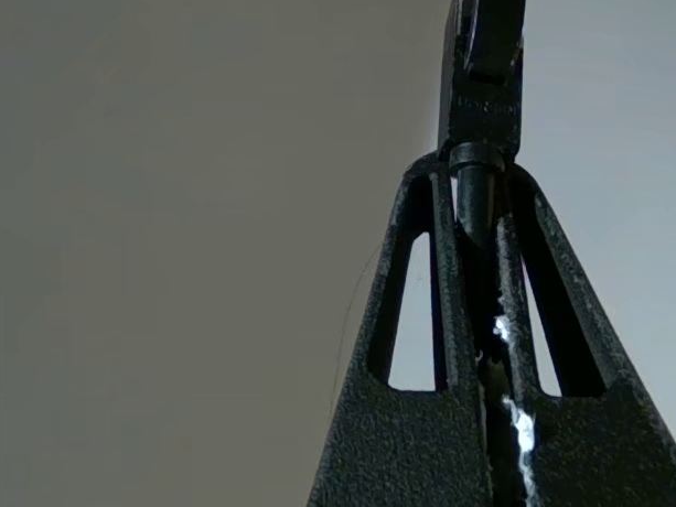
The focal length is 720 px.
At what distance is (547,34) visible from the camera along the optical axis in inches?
20.83

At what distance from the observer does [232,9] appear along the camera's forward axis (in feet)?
1.55

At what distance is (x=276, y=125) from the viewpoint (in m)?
0.46

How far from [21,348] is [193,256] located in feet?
0.35

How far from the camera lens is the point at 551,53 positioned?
1.728 ft

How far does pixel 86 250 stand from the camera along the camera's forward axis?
430 mm

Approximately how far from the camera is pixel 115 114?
1.470 feet

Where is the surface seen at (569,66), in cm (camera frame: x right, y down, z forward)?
(17.8, -14.3, 52.6)

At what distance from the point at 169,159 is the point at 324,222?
10.3cm

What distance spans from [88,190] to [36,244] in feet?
0.14

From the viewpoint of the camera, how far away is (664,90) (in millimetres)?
530

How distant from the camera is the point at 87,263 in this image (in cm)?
43.0

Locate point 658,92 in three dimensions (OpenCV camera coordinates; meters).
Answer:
(0.251, -0.126, 0.530)

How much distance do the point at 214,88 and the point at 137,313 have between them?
0.15 metres

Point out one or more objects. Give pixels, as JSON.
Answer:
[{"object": "cable", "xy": [484, 56]}]
